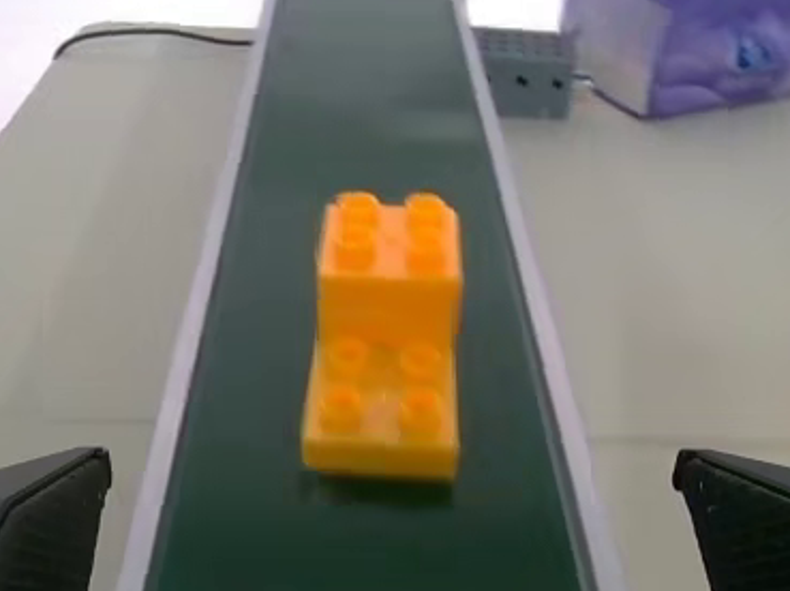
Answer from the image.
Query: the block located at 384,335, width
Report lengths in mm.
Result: Approximately 28 mm
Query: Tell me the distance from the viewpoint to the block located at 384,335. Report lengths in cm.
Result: Approximately 17.1 cm
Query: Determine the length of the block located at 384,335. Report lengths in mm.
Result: Approximately 56 mm
